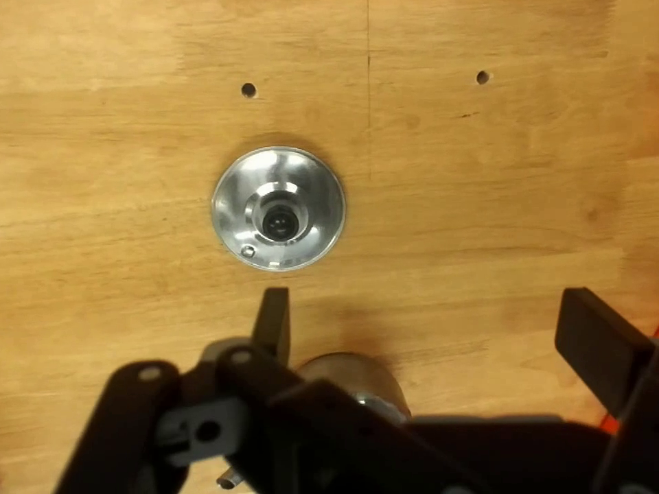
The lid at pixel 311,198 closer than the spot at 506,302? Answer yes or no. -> yes
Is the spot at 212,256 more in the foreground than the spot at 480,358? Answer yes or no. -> yes
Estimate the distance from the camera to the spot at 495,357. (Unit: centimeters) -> 45.2 centimetres
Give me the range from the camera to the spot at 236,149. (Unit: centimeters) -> 34.4 centimetres
